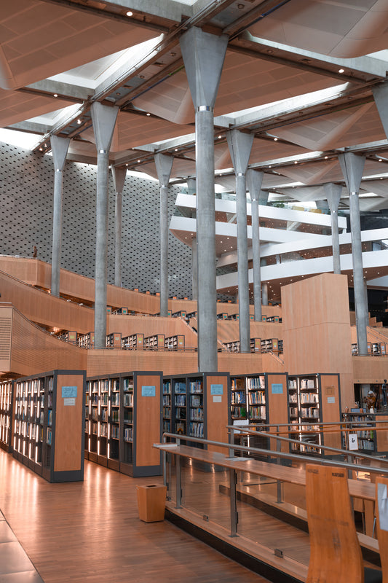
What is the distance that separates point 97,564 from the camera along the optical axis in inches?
166

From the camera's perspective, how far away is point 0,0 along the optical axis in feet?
38.9

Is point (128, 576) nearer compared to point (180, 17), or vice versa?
point (128, 576)

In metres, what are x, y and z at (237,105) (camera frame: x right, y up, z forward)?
(1.31, 5.60, 16.70)

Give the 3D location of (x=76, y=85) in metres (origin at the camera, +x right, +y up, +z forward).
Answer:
(-3.78, 6.60, 17.81)

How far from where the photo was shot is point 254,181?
2638 centimetres

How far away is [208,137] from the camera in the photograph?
1304 centimetres

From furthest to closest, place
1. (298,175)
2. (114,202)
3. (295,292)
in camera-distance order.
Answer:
(114,202), (298,175), (295,292)

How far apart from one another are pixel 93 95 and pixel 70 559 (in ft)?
53.6

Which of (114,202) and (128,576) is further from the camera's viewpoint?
(114,202)

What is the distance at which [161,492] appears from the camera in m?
5.66

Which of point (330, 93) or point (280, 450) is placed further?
point (330, 93)

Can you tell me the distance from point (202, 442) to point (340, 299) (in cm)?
1023

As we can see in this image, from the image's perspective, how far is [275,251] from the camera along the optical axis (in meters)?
33.2

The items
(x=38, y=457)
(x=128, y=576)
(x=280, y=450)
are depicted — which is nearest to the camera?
(x=128, y=576)

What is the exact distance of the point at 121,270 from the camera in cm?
2933

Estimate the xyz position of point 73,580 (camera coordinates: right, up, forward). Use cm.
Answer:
(-83, -201, 386)

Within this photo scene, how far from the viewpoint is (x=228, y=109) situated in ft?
55.3

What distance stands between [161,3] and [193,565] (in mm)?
12401

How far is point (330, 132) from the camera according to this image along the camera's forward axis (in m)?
19.1

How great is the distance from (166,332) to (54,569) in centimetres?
1843

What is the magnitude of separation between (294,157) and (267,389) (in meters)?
15.9

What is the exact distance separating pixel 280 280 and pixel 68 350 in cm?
2030
